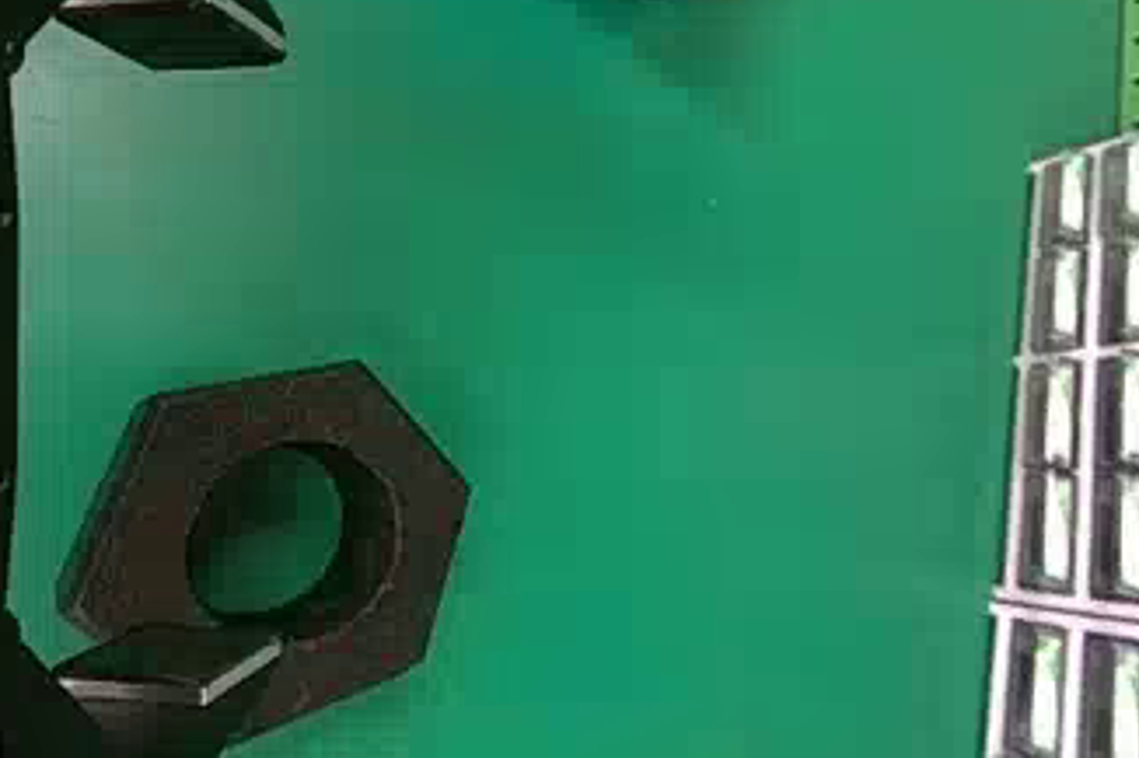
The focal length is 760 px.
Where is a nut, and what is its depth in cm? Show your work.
Pixel: (354, 627)
Edges: (127, 435), (428, 631)
Size in the image = √((428 - 127)² + (631 - 435)²) = 359 px
True size ≈ 9.0 cm
Distance from the camera = focal length × true size / size in the image = 760 × 9.0 / 359 = 19.1 cm
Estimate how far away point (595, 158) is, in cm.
32.0
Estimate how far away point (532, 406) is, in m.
0.291
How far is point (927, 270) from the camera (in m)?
0.473
